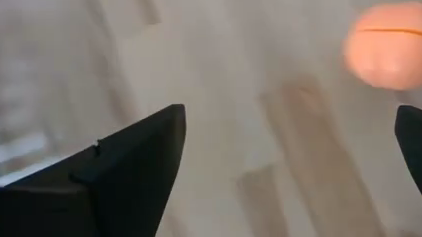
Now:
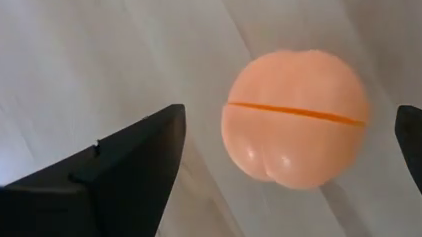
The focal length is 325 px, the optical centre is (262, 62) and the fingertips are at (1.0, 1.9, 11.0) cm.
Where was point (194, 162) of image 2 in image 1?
[313, 87]
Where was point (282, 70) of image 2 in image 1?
[391, 12]
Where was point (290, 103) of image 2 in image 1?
[400, 28]
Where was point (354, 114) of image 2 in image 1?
out of view
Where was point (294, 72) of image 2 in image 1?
[400, 12]
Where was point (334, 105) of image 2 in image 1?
out of view
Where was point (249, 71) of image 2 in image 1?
[366, 16]
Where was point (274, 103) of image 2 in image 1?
[389, 29]
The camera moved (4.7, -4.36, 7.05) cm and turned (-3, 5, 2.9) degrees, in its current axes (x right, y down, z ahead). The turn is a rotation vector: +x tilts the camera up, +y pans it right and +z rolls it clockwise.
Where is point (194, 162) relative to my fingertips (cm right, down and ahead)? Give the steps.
In image 1: (313, 87)
Lens distortion: small
With the camera's turn undone = (313, 87) rotated by (3, -5, -2.9) degrees = (285, 68)
Disparity in y = 68 - 162 = -94 px
Pixels from centre = 68 - 62 = 6 px
Depth = (focal length * move down - pixels from centre * move ahead) / disparity = (325 * (-4.36) - 6 * 7.05) / (-94) = (-1417 - 42.3) / (-94) = -1459.3 / (-94) = 15.5 cm
Right of the camera = (x - centre x) * depth / focal length = (194 - 262) * 15.5 / 325 = -3.2 cm
Down from the camera = (y - centre y) * depth / focal length = (162 - 62) * 15.5 / 325 = 4.8 cm
Offset = (right, down, depth) - fingertips = (-3.2, 4.8, 15.5) - (1.0, 1.9, 11.0) = (-4.2, 2.9, 4.5) cm
If I closed now, would that point be between the fingertips? no
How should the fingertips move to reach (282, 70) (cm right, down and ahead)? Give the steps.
In image 1: (391, 12)
Lens distortion: small
With the camera's turn undone = (391, 12) rotated by (3, -5, -2.9) degrees = (357, -9)
Disparity in y = -9 - 70 = -79 px
Pixels from centre = -9 - 62 = -71 px
Depth = (focal length * move down - pixels from centre * move ahead) / disparity = (325 * (-4.36) - (-71) * 7.05) / (-79) = (-1417 - (-500.55)) / (-79) = -916.45 / (-79) = 11.6 cm
Right of the camera = (x - centre x) * depth / focal length = (282 - 262) * 11.6 / 325 = 0.7 cm
Down from the camera = (y - centre y) * depth / focal length = (70 - 62) * 11.6 / 325 = 0.3 cm
Offset = (right, down, depth) - fingertips = (0.7, 0.3, 11.6) - (1.0, 1.9, 11.0) = (-0.3, -1.6, 0.6) cm
If I closed now, would that point be between the fingertips? maybe
